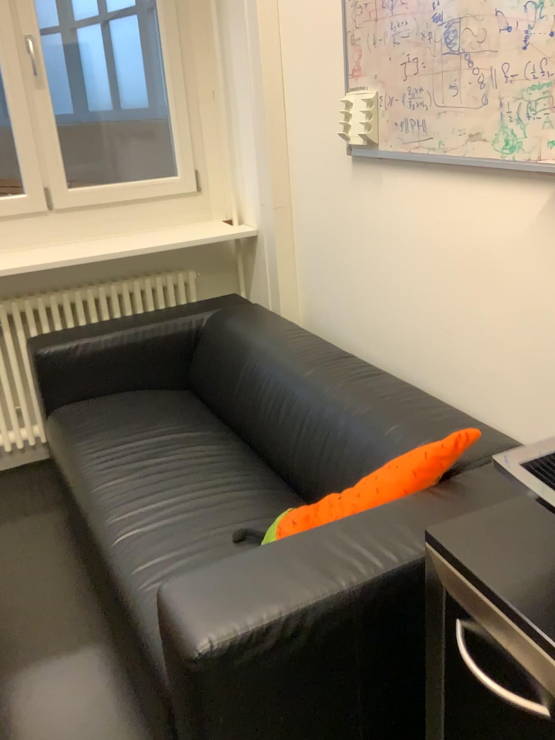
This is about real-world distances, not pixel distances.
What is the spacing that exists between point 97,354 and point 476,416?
1.37 metres

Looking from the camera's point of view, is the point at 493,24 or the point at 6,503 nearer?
the point at 493,24

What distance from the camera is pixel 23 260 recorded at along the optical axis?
2.56 m

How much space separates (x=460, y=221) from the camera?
1571 millimetres

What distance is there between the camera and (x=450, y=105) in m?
1.48

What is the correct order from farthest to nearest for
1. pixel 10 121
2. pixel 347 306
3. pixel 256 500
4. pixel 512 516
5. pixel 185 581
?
pixel 10 121, pixel 347 306, pixel 256 500, pixel 185 581, pixel 512 516

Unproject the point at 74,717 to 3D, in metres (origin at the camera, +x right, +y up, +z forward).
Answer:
(-0.50, -0.86, 1.73)

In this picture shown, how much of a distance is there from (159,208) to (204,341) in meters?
0.71

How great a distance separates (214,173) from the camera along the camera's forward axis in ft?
9.34

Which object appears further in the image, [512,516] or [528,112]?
[528,112]

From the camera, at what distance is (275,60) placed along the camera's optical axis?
2.23m

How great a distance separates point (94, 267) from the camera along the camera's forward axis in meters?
2.68

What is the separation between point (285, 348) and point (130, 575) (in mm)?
893

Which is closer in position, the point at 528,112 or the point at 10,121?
the point at 528,112

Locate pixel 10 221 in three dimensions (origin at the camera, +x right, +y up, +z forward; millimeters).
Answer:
(-1049, 581, 2680)

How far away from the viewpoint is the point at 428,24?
4.91ft

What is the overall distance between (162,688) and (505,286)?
1.09 meters

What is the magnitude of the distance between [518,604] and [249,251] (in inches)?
97.0

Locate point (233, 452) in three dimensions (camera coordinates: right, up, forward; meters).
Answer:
(-0.13, -0.25, 2.11)

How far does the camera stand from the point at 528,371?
4.85 feet

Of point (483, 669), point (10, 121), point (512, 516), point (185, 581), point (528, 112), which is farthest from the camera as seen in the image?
point (10, 121)

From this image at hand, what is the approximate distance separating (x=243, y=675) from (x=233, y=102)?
218cm

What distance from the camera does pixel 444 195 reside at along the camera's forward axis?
5.26 ft
